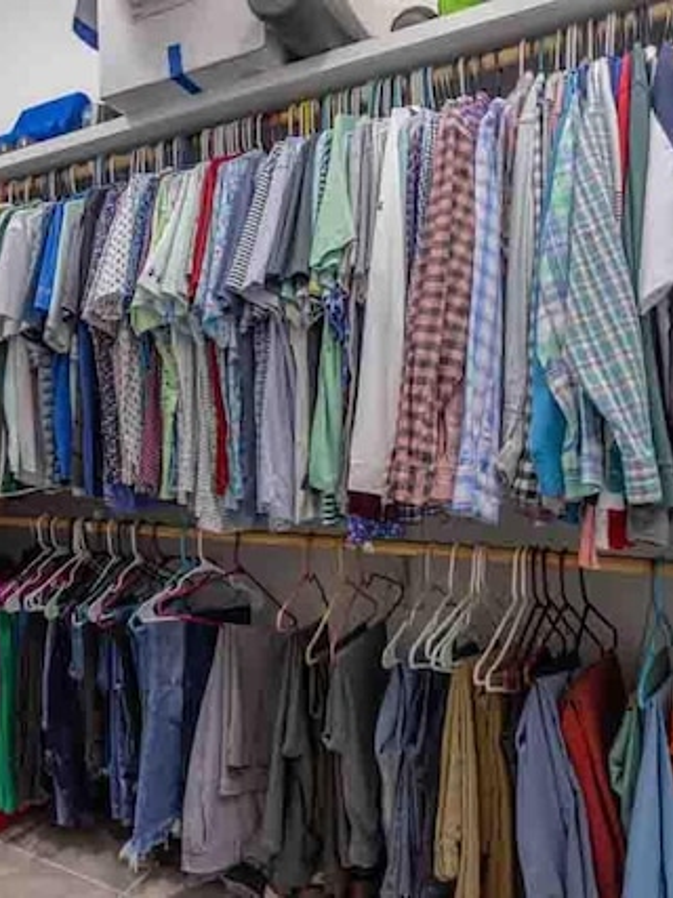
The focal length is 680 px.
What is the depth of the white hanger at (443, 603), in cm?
137.8
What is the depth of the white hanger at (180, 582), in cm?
172.5
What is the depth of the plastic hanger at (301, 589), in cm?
182.1
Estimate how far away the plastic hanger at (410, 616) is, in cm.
143.5
